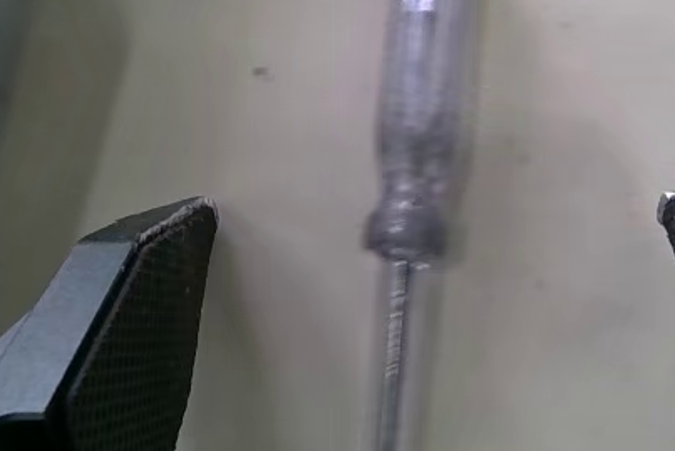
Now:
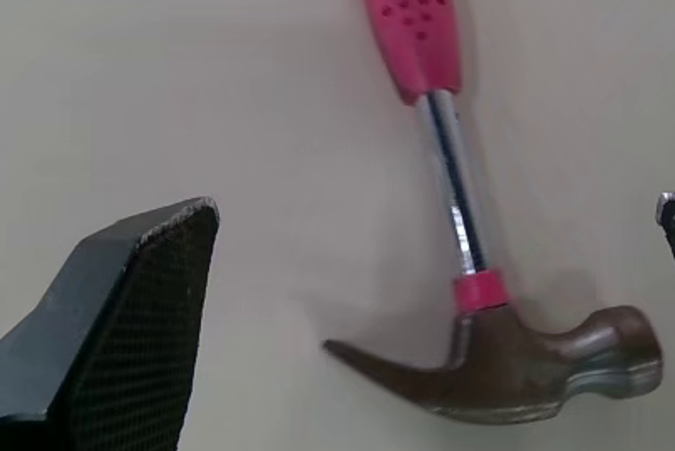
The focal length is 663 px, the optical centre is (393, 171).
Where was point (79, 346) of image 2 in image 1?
on the gripper
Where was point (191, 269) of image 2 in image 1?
on the gripper
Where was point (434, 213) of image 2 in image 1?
out of view
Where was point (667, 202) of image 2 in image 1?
on the gripper
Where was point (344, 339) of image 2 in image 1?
out of view
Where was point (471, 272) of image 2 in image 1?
out of view
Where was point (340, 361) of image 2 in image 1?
out of view
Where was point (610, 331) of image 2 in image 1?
out of view
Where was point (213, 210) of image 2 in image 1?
on the gripper
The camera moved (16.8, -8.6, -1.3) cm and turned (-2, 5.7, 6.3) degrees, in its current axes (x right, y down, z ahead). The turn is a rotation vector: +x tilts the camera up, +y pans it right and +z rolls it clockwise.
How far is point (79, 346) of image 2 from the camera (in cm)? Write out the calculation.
Match in image 1: it moves with the camera, so can't triangulate
Estimated depth ≈ 6.0 cm
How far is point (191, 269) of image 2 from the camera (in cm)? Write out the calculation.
Match in image 1: it moves with the camera, so can't triangulate
Estimated depth ≈ 8.9 cm
